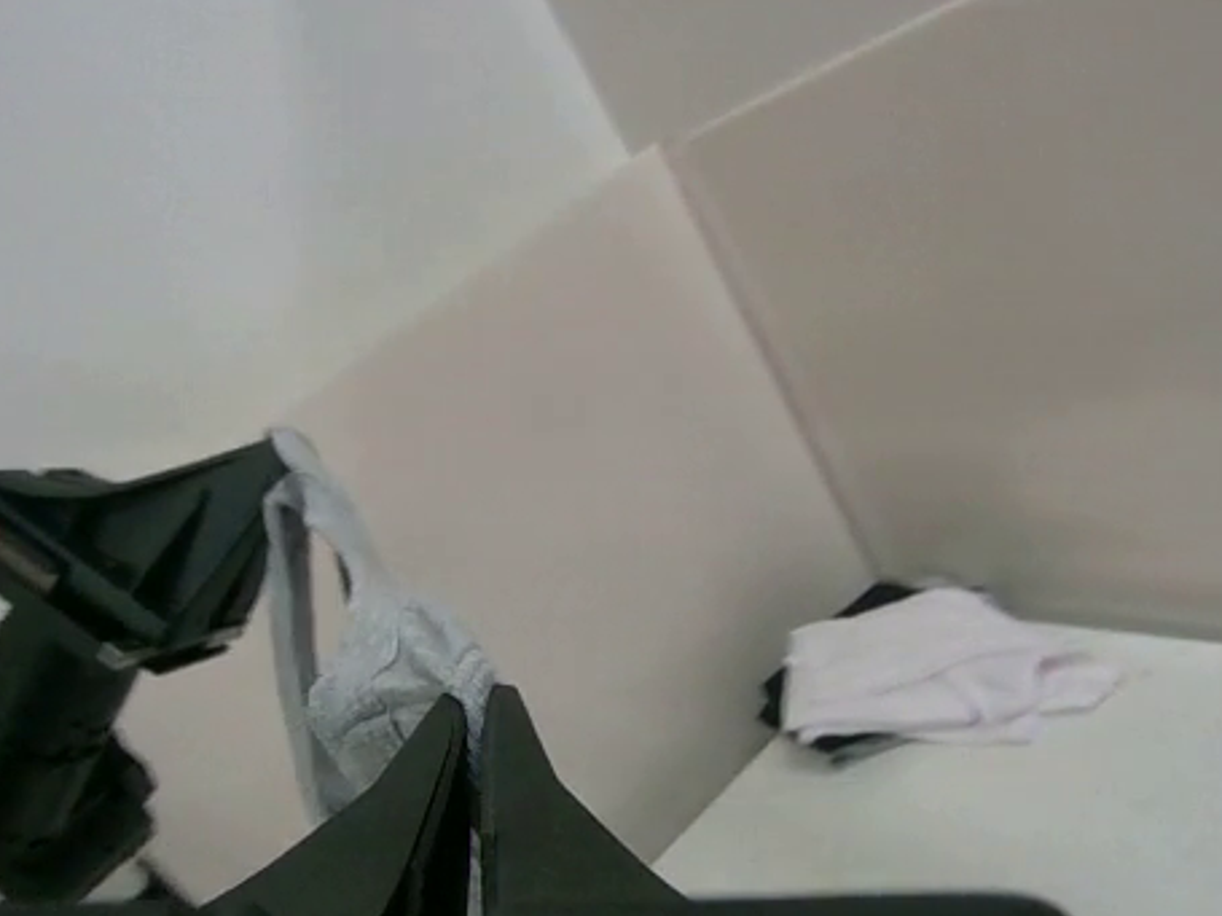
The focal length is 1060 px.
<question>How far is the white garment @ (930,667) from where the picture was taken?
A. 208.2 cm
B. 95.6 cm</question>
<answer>B.</answer>
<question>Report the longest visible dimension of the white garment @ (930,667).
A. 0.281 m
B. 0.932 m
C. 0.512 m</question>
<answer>A.</answer>
